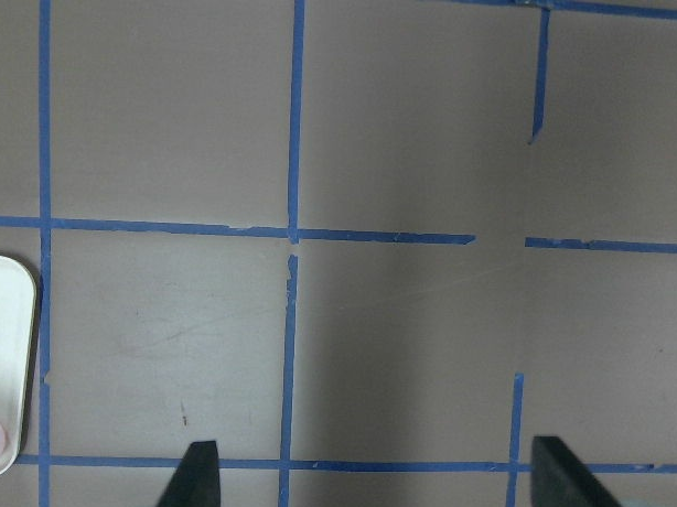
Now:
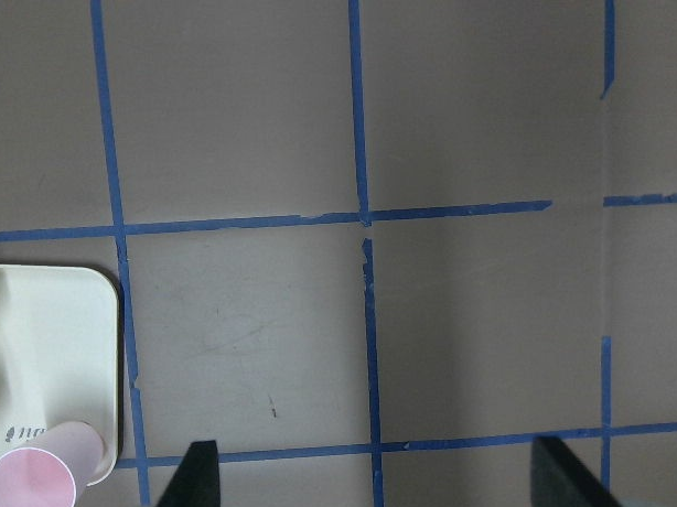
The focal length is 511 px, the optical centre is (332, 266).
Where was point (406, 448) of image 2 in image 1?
[315, 467]
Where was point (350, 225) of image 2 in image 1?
[277, 240]
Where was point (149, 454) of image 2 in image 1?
[52, 452]
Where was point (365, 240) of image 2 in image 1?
[291, 257]
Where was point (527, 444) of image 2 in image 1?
[436, 473]
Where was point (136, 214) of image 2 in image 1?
[64, 209]
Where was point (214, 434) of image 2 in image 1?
[122, 437]
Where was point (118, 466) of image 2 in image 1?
[18, 461]
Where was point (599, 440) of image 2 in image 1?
[505, 475]
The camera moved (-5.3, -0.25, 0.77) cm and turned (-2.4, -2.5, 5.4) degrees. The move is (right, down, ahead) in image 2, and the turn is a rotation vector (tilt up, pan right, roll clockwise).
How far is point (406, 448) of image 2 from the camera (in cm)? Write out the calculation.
Same point in image 1: (315, 467)
Lens distortion: small
With the camera's turn undone = (315, 467) rotated by (2.4, 2.5, -5.4) degrees = (355, 442)
Shift in x = 355 - 406 = -51 px
Pixels from centre = 355 - 332 = 23 px
Depth = (focal length * move right - pixels from centre * move ahead) / shift = (511 * (-5.3) - 23 * 0.77) / (-51) = (-2708.3 - 17.71) / (-51) = -2726.01 / (-51) = 53.5 cm
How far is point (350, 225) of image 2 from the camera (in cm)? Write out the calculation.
Same point in image 1: (277, 240)
Lens distortion: small
With the camera's turn undone = (277, 240) rotated by (2.4, 2.5, -5.4) degrees = (296, 223)
Shift in x = 296 - 350 = -54 px
Pixels from centre = 296 - 332 = -36 px
Depth = (focal length * move right - pixels from centre * move ahead) / shift = (511 * (-5.3) - (-36) * 0.77) / (-54) = (-2708.3 - (-27.72)) / (-54) = -2680.58 / (-54) = 49.6 cm
